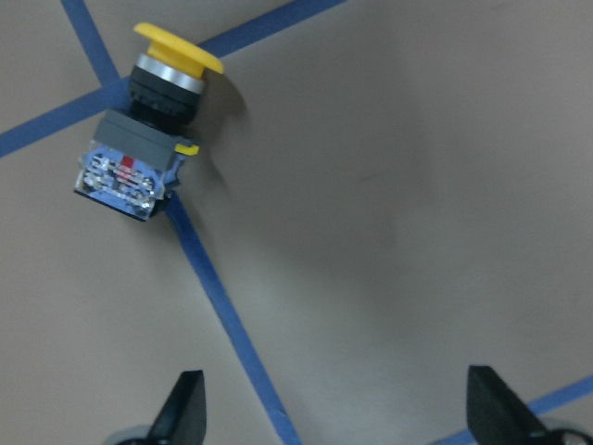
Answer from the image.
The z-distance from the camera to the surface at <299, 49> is 20 centimetres.
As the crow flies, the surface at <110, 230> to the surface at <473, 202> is 18 centimetres.
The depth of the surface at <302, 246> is 22 centimetres.
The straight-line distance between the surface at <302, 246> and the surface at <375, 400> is 10 centimetres.
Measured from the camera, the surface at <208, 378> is 23 centimetres away.
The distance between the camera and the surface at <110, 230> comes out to 22 centimetres.
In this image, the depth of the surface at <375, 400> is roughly 24 centimetres.
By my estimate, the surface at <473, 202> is 22 centimetres from the camera.
